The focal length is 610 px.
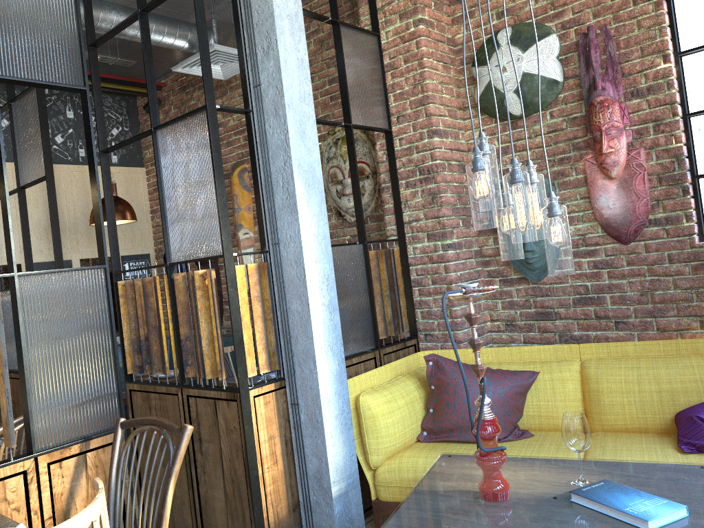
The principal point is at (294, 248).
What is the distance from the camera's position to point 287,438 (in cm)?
280

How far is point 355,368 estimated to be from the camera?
10.5ft

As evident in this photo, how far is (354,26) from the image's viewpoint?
3.51m

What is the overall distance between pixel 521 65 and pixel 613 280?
4.15ft

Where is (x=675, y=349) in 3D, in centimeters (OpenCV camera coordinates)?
(184, 49, 292)

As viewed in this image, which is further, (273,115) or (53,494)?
(273,115)

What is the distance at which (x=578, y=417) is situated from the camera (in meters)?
1.99

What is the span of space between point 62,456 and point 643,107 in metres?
3.08

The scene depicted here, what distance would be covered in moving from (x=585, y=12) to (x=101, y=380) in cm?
301

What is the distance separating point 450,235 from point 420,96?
2.72 ft

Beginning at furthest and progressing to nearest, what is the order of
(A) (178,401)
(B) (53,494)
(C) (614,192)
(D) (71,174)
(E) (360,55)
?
(D) (71,174) → (E) (360,55) → (C) (614,192) → (A) (178,401) → (B) (53,494)

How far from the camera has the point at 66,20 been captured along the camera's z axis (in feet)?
7.33

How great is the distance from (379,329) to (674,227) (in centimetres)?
156

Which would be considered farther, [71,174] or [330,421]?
[71,174]

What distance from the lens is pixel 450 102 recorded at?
143 inches

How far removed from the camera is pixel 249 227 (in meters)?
5.06

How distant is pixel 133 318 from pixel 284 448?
1062mm

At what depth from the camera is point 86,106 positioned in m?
2.25

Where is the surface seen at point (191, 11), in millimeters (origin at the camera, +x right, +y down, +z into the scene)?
(-773, -1770, 4523)

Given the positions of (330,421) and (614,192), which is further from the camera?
(614,192)

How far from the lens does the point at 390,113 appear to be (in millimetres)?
3678

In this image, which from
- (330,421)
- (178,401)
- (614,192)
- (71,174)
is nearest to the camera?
(330,421)

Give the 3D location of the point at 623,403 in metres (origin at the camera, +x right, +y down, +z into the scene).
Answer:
(1.54, 0.73, 2.84)
